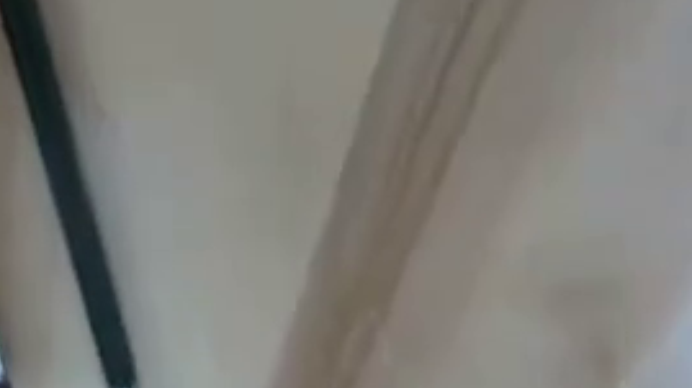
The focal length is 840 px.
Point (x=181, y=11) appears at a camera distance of 11.7 centimeters.
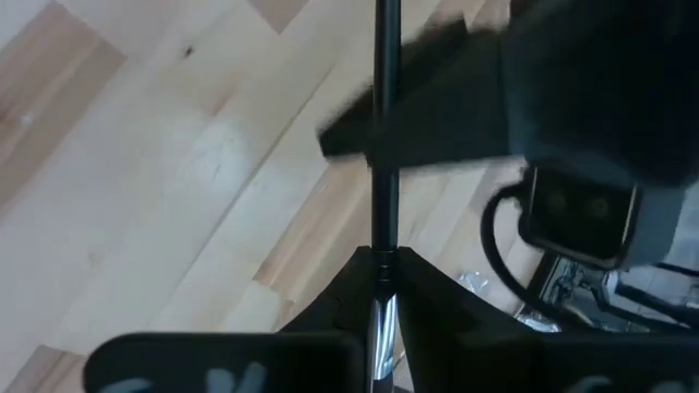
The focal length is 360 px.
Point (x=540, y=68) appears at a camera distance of 8.1 centimeters.
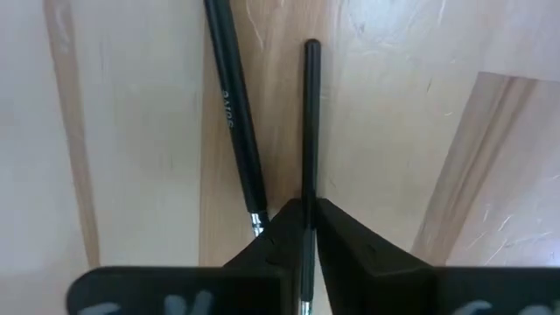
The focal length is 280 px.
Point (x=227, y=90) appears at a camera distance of 8.5 centimeters.
